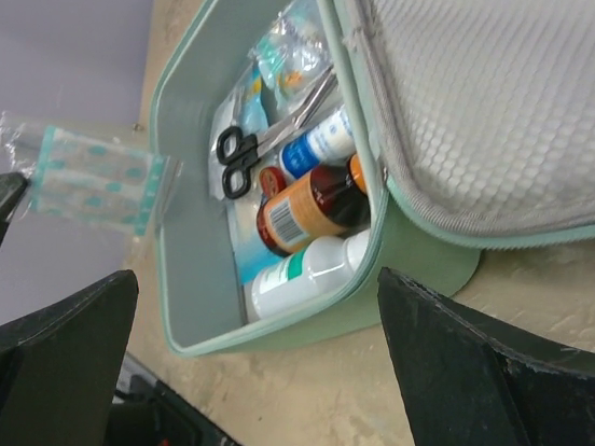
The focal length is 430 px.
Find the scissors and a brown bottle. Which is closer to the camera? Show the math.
Scissors: pixel (241, 151), depth ≈ 33.6 cm
Brown bottle: pixel (326, 203), depth ≈ 24.4 cm
Depths: 24.4 < 33.6
Closer: brown bottle
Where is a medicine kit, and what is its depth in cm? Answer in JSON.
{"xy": [464, 73], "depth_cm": 14.2}
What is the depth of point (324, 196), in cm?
24.3
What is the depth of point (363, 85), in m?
0.167
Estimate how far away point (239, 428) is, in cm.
37.1
